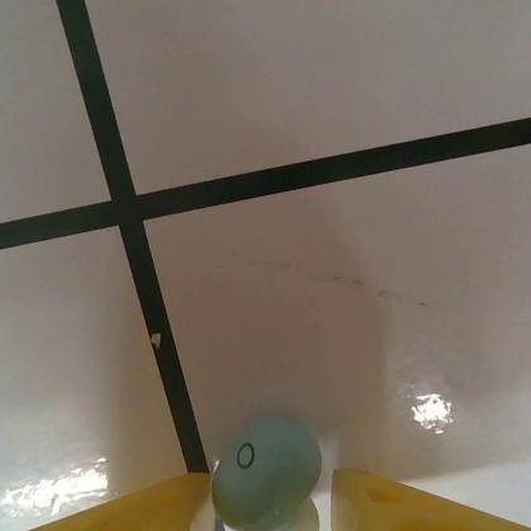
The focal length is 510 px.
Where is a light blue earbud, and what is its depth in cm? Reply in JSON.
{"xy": [266, 481], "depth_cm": 8.3}
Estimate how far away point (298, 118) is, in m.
0.08
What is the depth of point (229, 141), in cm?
7.8
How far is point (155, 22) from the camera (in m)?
0.07
